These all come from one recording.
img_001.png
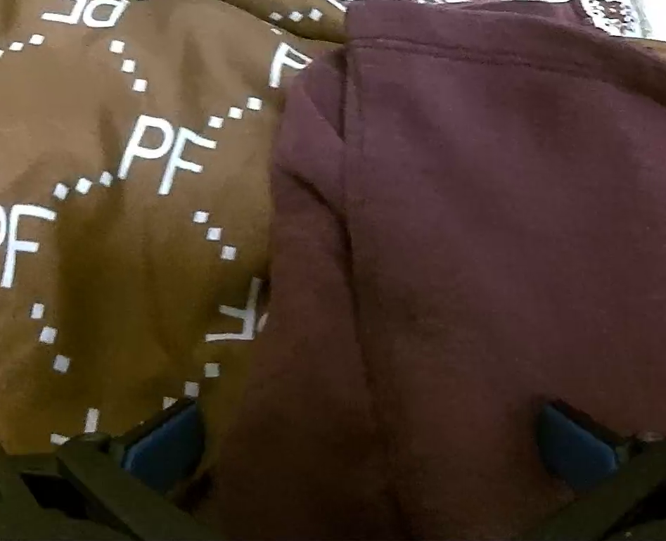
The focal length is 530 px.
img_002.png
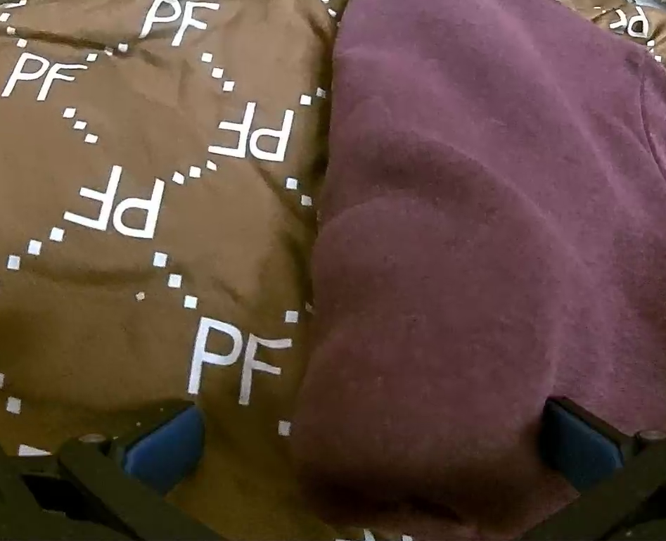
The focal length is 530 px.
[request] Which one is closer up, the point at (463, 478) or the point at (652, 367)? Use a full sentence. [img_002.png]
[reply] Of the point at (463, 478) and the point at (652, 367), nearest the camera position is the point at (463, 478).
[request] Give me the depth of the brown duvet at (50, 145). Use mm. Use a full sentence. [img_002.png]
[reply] The brown duvet at (50, 145) lies at roughly 171 mm from the camera.
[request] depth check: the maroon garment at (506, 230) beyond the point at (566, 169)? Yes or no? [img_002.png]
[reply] no
